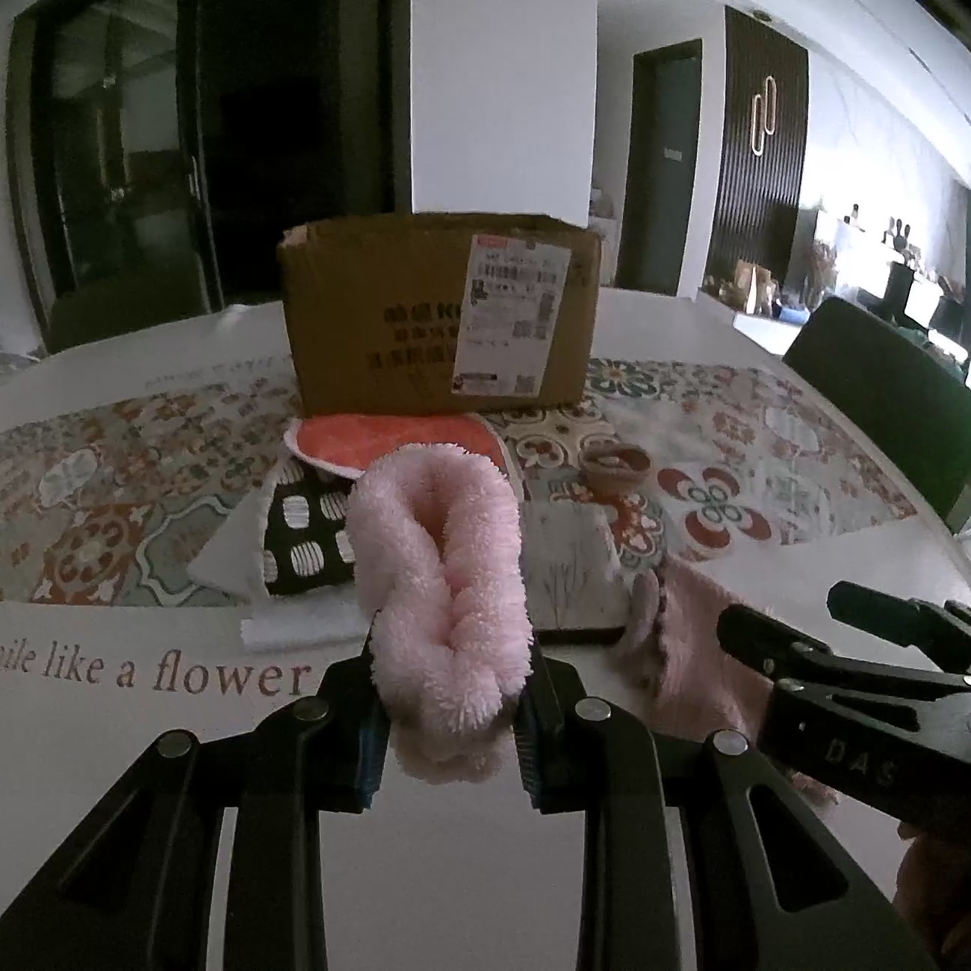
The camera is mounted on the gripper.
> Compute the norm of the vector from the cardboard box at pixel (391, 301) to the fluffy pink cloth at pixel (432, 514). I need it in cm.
23.2 centimetres.
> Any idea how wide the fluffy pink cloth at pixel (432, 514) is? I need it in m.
0.032 metres.
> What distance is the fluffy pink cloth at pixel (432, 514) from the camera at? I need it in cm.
12.1 centimetres.
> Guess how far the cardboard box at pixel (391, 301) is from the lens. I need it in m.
0.297 metres.
